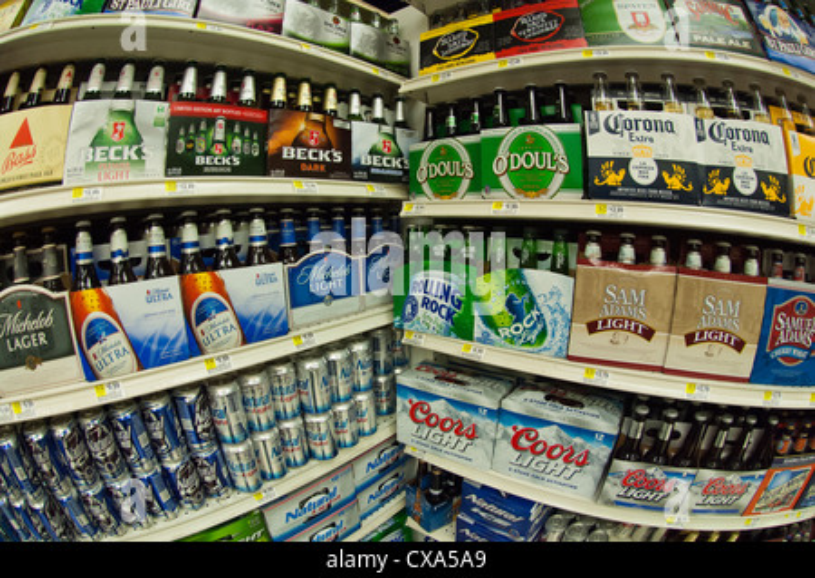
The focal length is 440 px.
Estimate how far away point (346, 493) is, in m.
0.998
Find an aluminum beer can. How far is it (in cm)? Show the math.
Pixel: (133, 435)
Endpoints: (118, 403), (145, 470)
Size in the image = √((145 − 118)² + (470 − 403)²) = 72 px
Real size ≈ 12.0 cm
Depth = focal length × real size / size in the image = 440 × 12.0 / 72 = 73.3 cm
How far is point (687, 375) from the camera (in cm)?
76.7
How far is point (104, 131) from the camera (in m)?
0.700
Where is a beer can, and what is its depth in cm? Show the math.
Pixel: (46, 457)
Endpoints: (29, 423), (64, 491)
Size in the image = √((64 − 29)² + (491 − 423)²) = 76 px
Real size ≈ 12.0 cm
Depth = focal length × real size / size in the image = 440 × 12.0 / 76 = 69.5 cm
